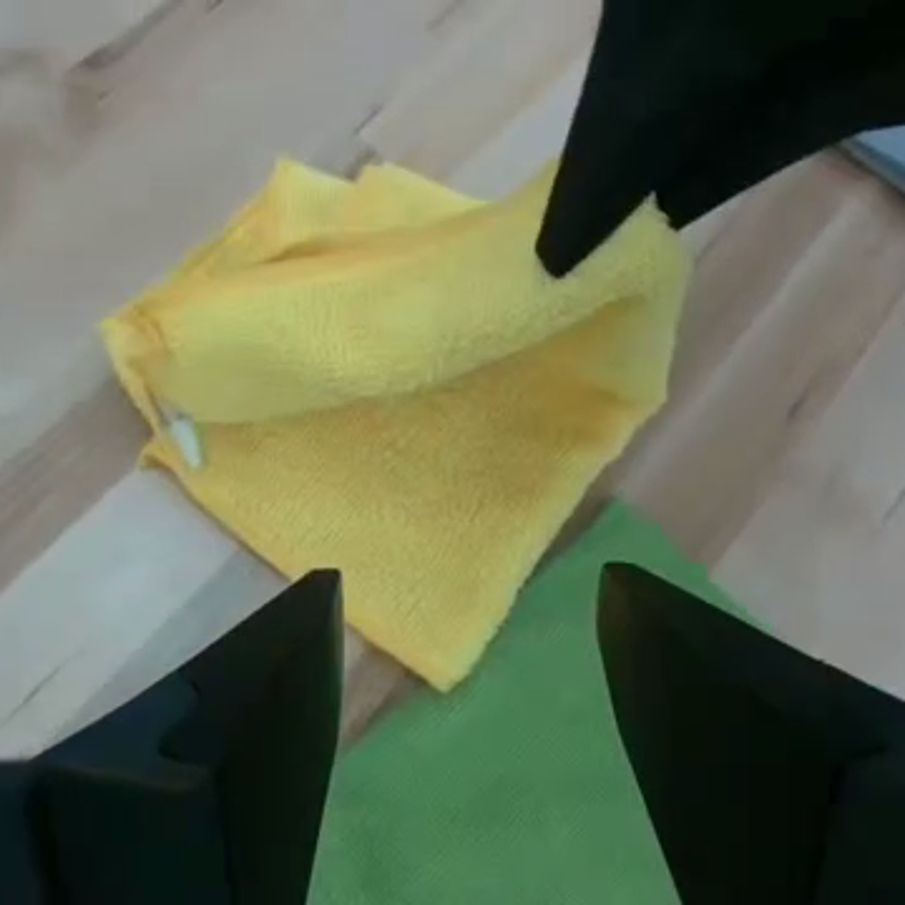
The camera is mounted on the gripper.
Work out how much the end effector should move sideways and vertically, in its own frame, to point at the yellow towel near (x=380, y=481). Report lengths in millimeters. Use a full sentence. The alignment correction needed for the yellow towel near (x=380, y=481) in the tool frame is 15 mm left and 45 mm down.
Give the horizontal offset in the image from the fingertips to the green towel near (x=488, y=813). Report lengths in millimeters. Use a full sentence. Lining my fingers up with the green towel near (x=488, y=813) takes a sideways move of 20 mm right.
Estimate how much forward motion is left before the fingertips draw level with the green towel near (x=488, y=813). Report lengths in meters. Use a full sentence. The green towel near (x=488, y=813) lies ahead of the gripper tips, along the gripper axis, by 0.107 m.
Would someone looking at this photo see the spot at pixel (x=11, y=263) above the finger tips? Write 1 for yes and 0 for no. 1.
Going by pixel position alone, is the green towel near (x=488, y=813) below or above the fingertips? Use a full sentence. In the picture, the green towel near (x=488, y=813) is below the fingertips.
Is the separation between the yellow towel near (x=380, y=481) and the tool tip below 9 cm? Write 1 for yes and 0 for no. 0
